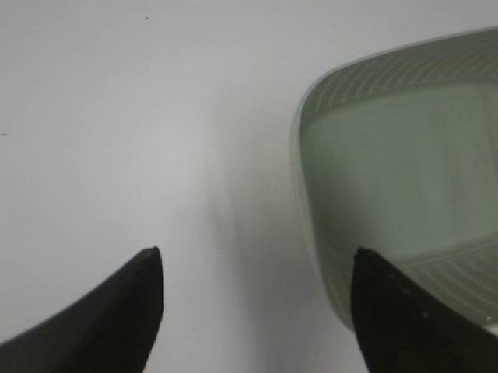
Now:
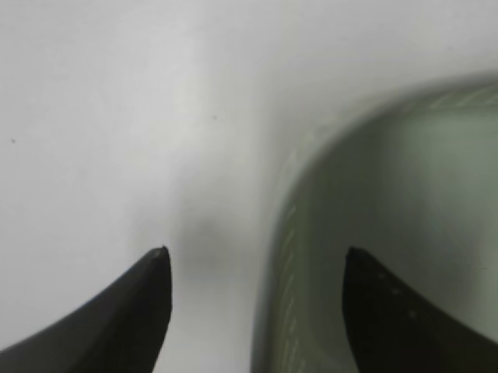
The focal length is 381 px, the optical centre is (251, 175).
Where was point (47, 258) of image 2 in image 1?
[165, 228]
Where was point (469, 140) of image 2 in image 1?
[393, 115]
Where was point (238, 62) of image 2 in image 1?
[262, 95]
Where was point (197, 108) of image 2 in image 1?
[243, 123]
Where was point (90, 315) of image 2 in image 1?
on the gripper
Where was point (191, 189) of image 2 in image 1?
[247, 169]
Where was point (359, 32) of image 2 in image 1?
[324, 69]
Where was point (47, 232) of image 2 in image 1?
[163, 212]
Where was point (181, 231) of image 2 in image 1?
[245, 196]
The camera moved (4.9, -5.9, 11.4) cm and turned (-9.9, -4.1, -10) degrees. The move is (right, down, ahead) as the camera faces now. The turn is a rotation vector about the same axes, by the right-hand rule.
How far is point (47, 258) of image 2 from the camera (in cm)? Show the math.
In image 1: (165, 228)
Lens distortion: small
Corrected for the turn = (165, 228) rotated by (9.9, 4.1, 10) degrees = (192, 149)
Parallax in x = 192 − 47 = 145 px
Pixels from centre = 192 − 251 = -59 px
Depth = (focal length × move right − pixels from centre × move ahead) / parallax = (381 × 4.9 − (-59) × 11.4) / 145 = (1866.9 − (-672.6)) / 145 = 2539.5 / 145 = 17.5 cm
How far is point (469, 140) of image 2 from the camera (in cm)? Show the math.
In image 1: (393, 115)
Lens distortion: small
Corrected for the turn = (393, 115) rotated by (9.9, 4.1, 10) degrees = (446, 73)
Parallax in y = 73 − 140 = -67 px
Pixels from centre = 73 − 175 = -102 px
Depth = (focal length × move down − pixels from centre × move ahead) / parallax = (381 × (-5.9) − (-102) × 11.4) / (-67) = (-2247.9 − (-1162.8)) / (-67) = -1085.1 / (-67) = 16.2 cm
